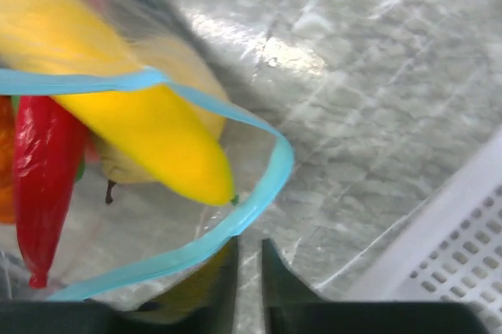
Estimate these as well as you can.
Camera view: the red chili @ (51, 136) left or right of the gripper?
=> left
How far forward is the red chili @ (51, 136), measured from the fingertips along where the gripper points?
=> 36 mm
